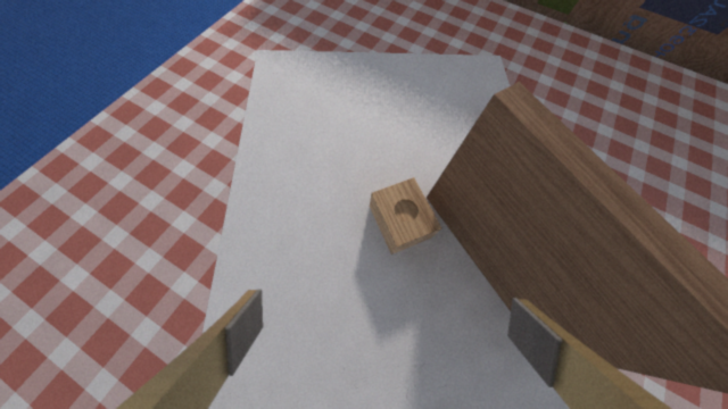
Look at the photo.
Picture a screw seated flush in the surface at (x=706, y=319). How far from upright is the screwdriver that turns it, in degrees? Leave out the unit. 89
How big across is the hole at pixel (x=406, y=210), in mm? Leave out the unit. 26
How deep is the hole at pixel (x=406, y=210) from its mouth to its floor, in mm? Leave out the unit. 7
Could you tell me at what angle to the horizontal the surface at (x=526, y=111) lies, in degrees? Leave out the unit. 0
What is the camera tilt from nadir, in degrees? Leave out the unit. 22
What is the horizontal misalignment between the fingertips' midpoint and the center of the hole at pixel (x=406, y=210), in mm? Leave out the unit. 107
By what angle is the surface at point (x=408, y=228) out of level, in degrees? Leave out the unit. 0
